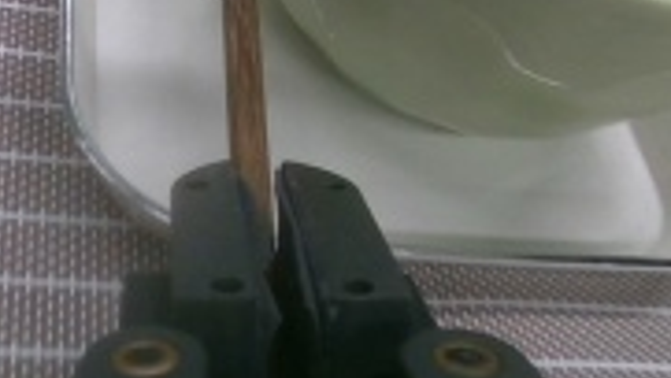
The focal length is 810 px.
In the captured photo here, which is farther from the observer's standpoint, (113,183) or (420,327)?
(113,183)

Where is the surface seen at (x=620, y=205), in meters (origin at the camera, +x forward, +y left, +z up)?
(0.198, -0.063, -0.004)

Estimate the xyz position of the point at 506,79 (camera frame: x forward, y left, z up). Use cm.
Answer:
(14.5, -2.8, 1.9)

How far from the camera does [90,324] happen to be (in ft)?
0.431

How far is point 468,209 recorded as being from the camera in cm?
17.8

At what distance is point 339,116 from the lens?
17.5cm

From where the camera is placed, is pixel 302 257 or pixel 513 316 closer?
pixel 302 257

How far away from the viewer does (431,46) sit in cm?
14.4

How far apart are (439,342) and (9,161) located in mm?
97

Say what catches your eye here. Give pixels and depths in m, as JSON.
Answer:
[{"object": "white plate", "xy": [176, 35], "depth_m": 0.170}, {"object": "brown chopstick", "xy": [239, 16], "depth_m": 0.138}]

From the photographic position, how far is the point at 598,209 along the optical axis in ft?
0.637

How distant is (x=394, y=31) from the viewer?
146 millimetres

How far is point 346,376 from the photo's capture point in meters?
0.076

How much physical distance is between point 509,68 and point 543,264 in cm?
4.8

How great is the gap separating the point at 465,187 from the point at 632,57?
0.175 ft

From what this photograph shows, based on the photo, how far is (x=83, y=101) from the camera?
150mm

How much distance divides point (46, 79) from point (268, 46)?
0.050 metres

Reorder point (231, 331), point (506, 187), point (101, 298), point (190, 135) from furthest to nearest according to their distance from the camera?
1. point (506, 187)
2. point (190, 135)
3. point (101, 298)
4. point (231, 331)
